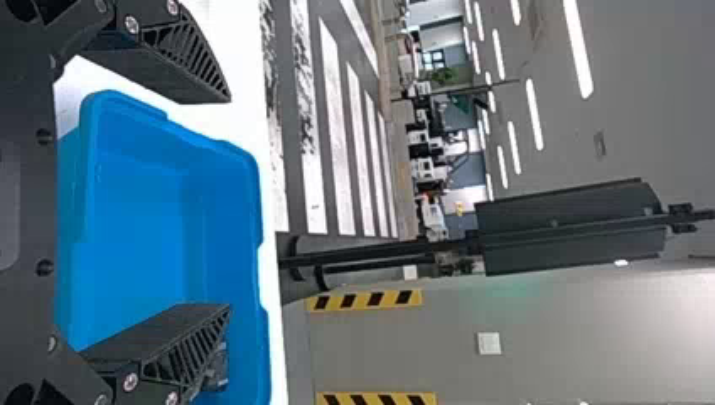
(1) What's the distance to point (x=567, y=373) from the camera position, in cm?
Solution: Its depth is about 207.9 cm.
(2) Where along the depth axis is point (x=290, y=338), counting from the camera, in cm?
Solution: The camera is 224.3 cm from point (x=290, y=338).
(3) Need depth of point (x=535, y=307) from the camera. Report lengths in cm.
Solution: It's 216.6 cm away.
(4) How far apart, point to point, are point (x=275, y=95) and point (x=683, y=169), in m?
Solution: It comes to 2.973 m.
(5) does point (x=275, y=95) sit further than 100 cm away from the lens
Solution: yep
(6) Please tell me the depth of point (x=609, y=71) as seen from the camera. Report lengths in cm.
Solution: 357.8 cm from the camera.
